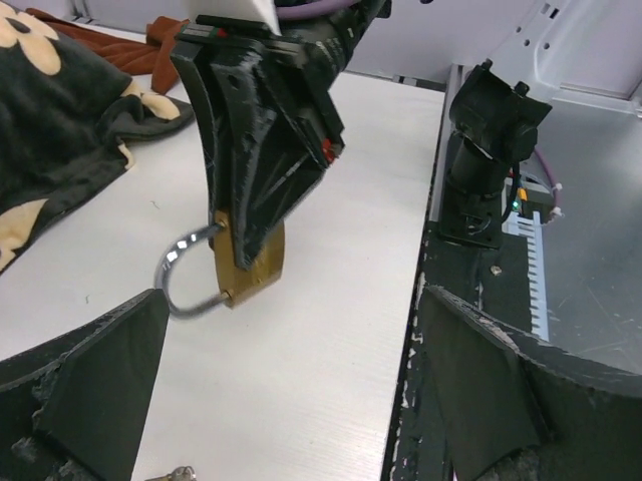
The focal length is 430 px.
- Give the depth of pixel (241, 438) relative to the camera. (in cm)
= 34.5
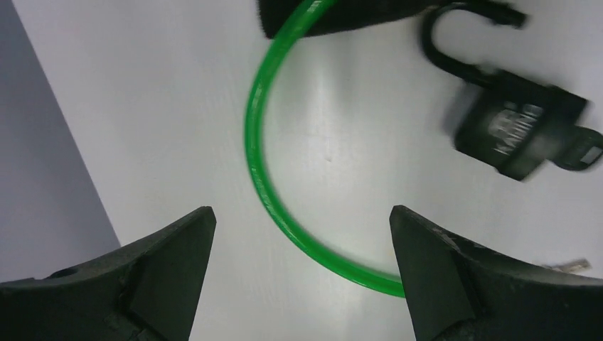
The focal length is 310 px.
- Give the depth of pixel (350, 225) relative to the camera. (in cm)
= 26.3
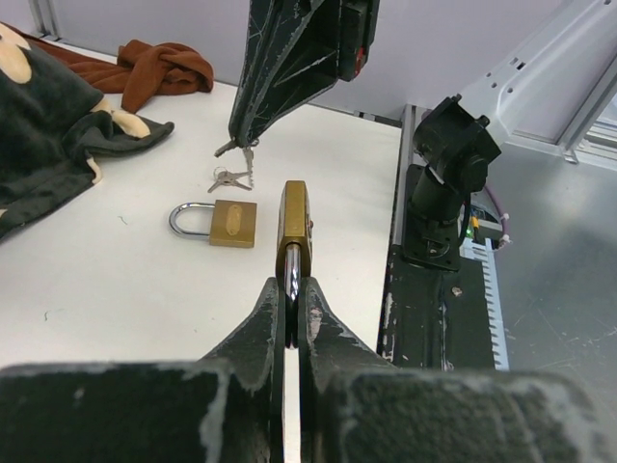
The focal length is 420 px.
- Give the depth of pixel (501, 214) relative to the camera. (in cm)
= 58.5
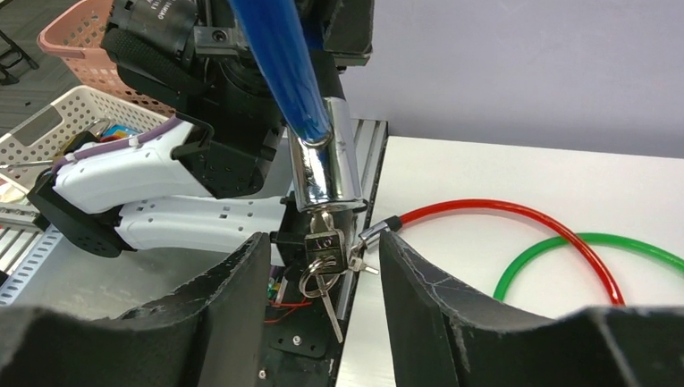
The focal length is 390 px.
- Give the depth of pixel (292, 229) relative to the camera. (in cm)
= 39.2
